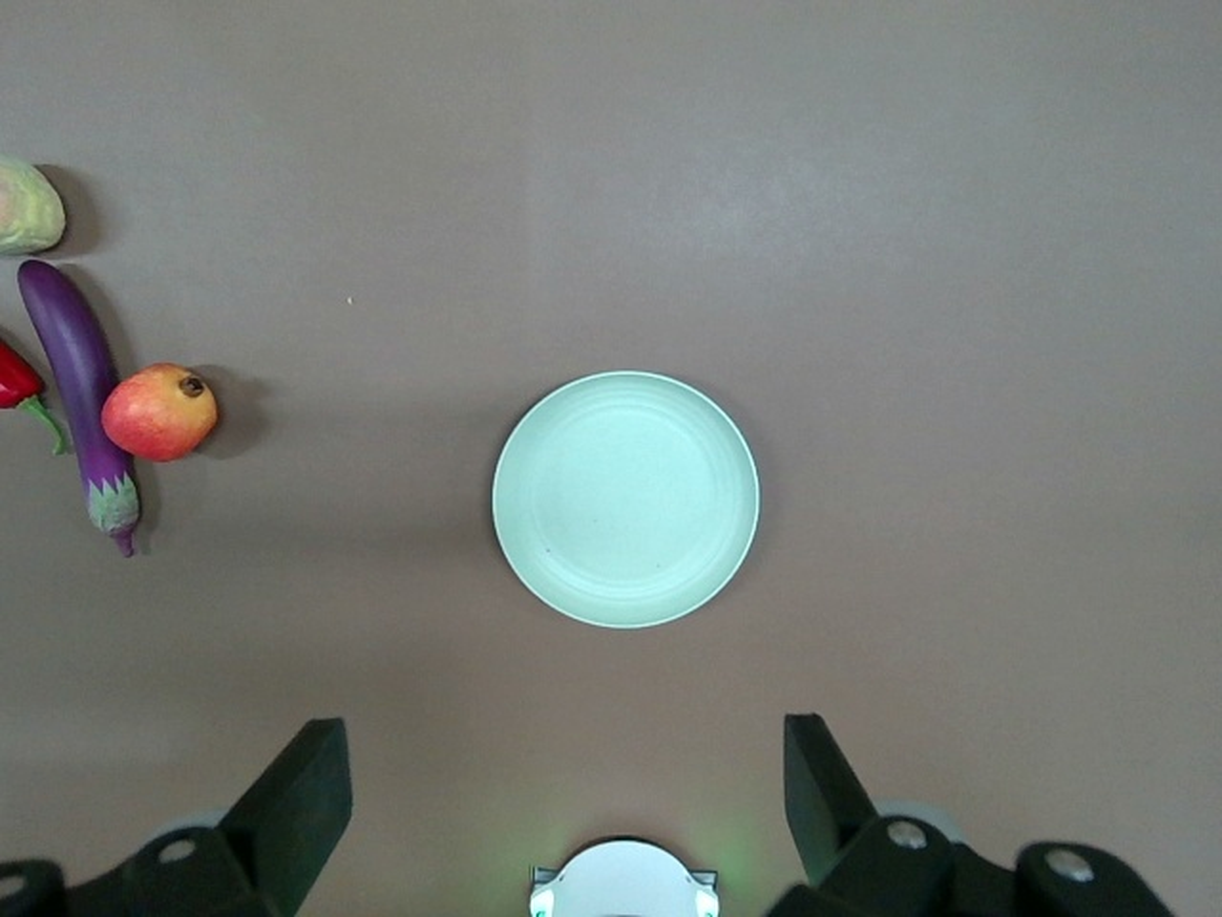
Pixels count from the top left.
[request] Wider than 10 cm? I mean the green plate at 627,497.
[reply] Yes.
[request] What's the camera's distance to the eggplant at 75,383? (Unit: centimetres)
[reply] 58.4 cm.
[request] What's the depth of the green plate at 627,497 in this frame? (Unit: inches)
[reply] 25.1 in.
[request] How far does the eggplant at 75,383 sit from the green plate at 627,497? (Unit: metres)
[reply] 0.454 m.
